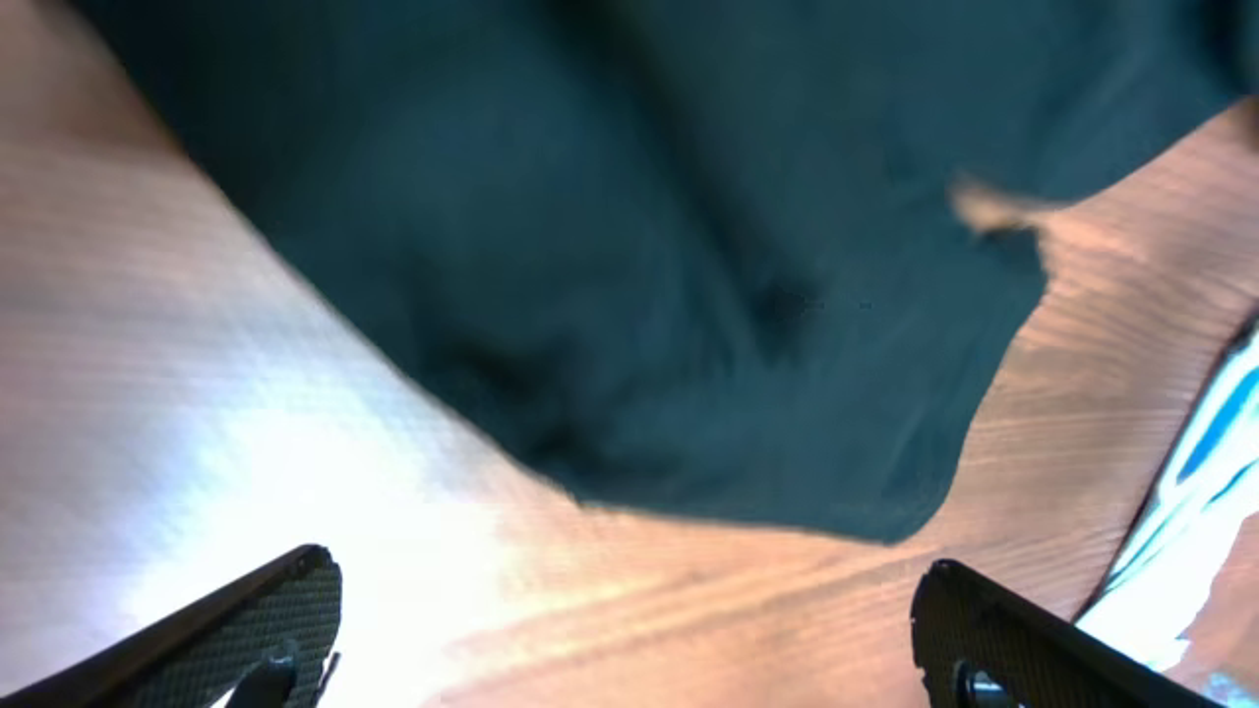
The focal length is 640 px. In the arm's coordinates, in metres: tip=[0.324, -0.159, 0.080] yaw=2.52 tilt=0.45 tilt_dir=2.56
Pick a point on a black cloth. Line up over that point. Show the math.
Black cloth: pixel (600, 193)
Going straight down, the gripper lands at: (479, 349)
Gap right in the picture ≈ 0.035 m
Gap up in the picture ≈ 0.039 m
Picture right, in the arm's axes = (cos(yaw), sin(yaw)) = (cos(2.52), sin(2.52)) = (-0.813, 0.582)
Picture up, in the arm's axes = (-sin(yaw), cos(yaw)) = (-0.582, -0.813)
Move = gap right * picture right + gap up * picture up = 0.035 * (-0.813, 0.582) + 0.039 * (-0.582, -0.813) = (-0.051, -0.011) m
Goal = tip + move = (0.324, -0.159) + (-0.051, -0.011) = (0.273, -0.170) m
Distance to move = sqrt((-0.051)^2 + (-0.011)^2) = 0.052 m
Already lined up (within 0.02 m)? 0.052 >= 0.02, so no
